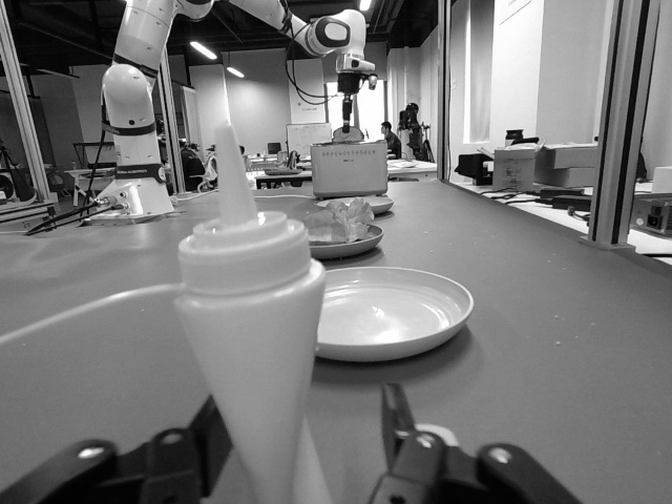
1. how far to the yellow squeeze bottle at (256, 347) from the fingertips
7.2 cm
